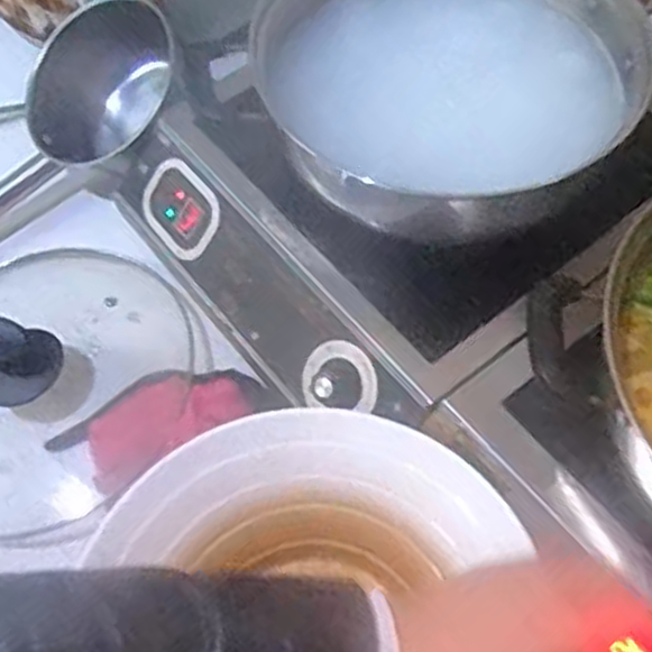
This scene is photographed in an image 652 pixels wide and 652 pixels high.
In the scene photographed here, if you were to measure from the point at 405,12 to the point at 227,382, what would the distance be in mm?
339

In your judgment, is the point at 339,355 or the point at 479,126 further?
the point at 479,126

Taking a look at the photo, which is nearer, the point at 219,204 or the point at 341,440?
the point at 341,440

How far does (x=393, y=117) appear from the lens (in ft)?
2.395

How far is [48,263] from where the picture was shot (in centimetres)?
79.5

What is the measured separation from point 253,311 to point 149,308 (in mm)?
132

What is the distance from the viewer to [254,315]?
0.673 metres

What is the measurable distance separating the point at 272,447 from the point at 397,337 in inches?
4.74

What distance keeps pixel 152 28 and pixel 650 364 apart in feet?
1.807

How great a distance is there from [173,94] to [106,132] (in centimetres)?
16.9

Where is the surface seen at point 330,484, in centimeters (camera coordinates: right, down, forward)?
(0.3, 10.9, 59.9)

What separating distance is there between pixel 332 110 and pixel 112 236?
0.241m

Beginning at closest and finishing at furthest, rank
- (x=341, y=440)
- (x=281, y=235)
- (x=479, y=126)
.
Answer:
(x=341, y=440) < (x=281, y=235) < (x=479, y=126)

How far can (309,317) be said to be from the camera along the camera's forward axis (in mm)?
654

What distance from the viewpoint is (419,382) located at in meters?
0.608

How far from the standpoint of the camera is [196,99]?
71.1 centimetres

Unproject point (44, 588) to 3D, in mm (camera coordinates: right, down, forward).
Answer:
(-123, 114, 381)

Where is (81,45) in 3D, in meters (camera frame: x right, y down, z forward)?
(-0.228, -0.262, 0.805)

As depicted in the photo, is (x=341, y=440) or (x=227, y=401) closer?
(x=341, y=440)

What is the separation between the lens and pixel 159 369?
28.05 inches

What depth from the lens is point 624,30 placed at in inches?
25.65

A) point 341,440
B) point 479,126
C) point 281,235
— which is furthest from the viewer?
point 479,126

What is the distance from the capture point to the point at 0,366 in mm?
672
